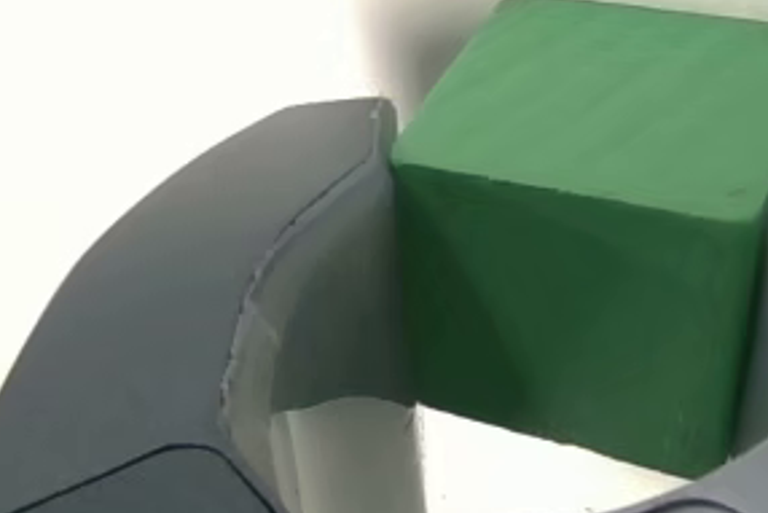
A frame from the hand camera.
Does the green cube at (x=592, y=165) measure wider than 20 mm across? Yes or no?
Yes

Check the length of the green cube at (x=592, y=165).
Judging from the image, the green cube at (x=592, y=165) is about 53 mm long.

